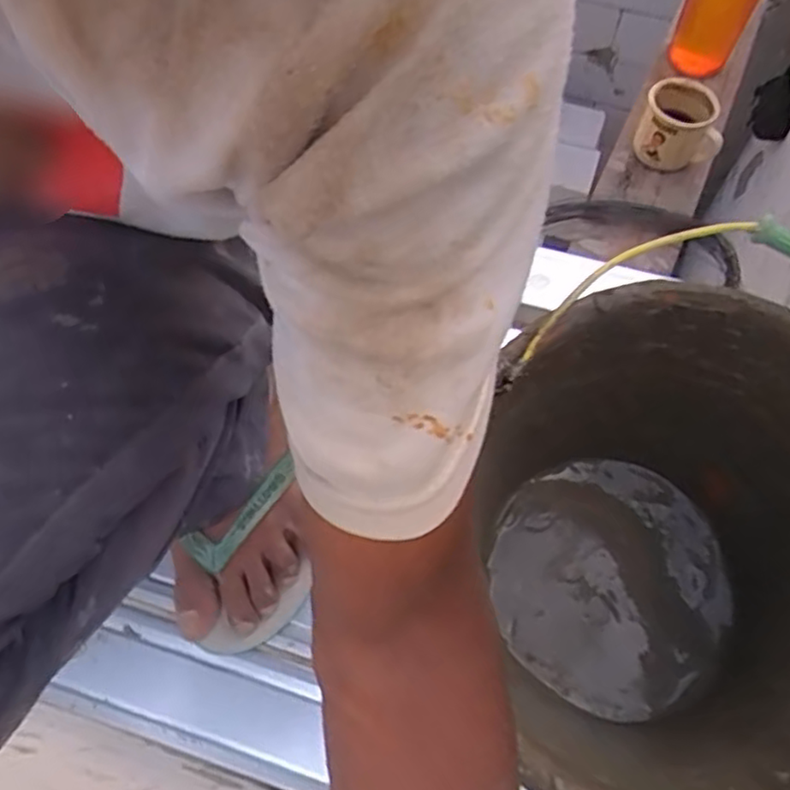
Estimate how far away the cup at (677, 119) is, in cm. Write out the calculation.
Endpoints: (675, 77), (675, 171)
Real size ~ 10.9 cm
Apparent size = 171 - 77 = 94 px
Focal length ~ 680 px
Distance from the camera = focal length * real size / apparent size = 680 * 10.9 / 94 = 78.9 cm
